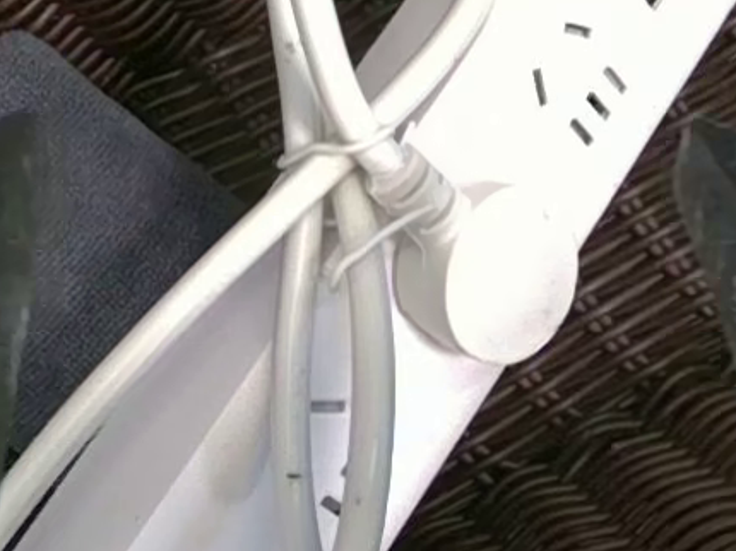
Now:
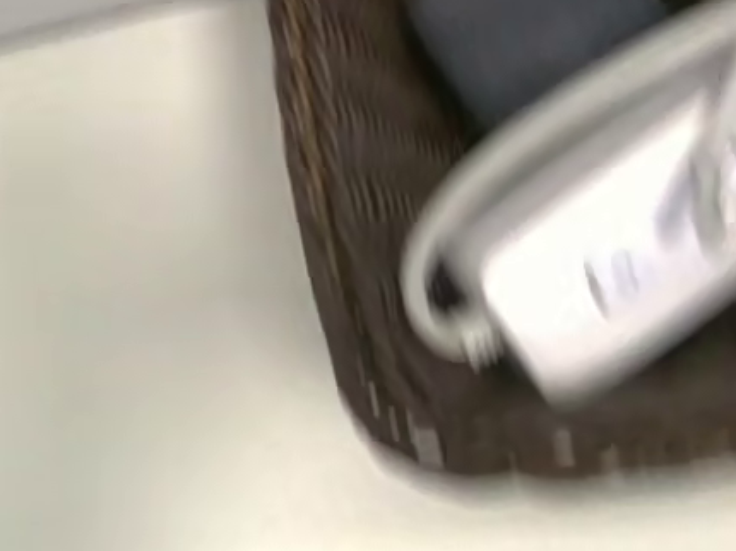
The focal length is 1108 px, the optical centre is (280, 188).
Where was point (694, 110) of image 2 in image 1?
[254, 368]
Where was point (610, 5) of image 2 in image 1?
[94, 201]
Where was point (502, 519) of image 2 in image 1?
out of view
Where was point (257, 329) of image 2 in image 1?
out of view
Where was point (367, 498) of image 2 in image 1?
out of view
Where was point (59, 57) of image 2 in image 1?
out of view
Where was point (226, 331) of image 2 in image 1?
out of view
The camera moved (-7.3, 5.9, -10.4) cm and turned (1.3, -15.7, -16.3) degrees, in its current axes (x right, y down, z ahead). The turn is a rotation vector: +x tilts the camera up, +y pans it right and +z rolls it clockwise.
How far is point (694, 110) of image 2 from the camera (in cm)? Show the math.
In image 1: (254, 368)
Lens distortion: small
With the camera's turn undone = (254, 368) rotated by (-1.3, 15.7, 16.3) degrees = (504, 428)
Disparity in y = 428 − 110 = 318 px
Pixels from centre = 428 − 188 = 240 px
Depth = (focal length × move down − pixels from centre × move ahead) / disparity = (1108 × 5.9 − 240 × (-10.4)) / 318 = (6537.2 − (-2496)) / 318 = 9033.2 / 318 = 28.4 cm
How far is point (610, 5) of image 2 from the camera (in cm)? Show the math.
In image 1: (94, 201)
Lens distortion: small
With the camera's turn undone = (94, 201) rotated by (-1.3, 15.7, 16.3) degrees = (396, 216)
Disparity in x = 396 − 610 = -214 px
Pixels from centre = 396 − 280 = 116 px
Depth = (focal length × move right − pixels from centre × move ahead) / disparity = (1108 × (-7.3) − 116 × (-10.4)) / (-214) = (-8088.4 − (-1206.4)) / (-214) = -6882 / (-214) = 32.2 cm
